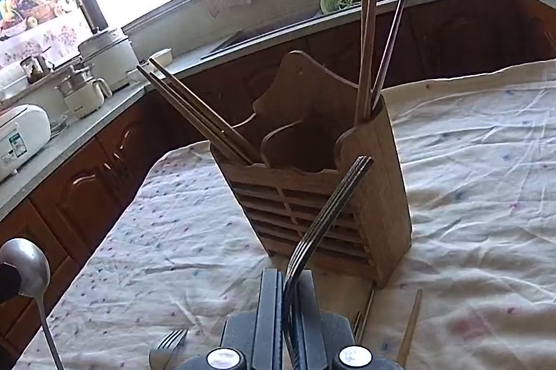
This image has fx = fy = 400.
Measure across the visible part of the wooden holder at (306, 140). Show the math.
True span: about 18.6 cm
Edge pixels: (243, 123), (410, 231)
Apparent span = sqrt((410 - 243)^2 + (231 - 123)^2) = 199 px
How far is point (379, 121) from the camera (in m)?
0.286
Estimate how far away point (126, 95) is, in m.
1.568
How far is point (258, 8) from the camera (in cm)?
178.8
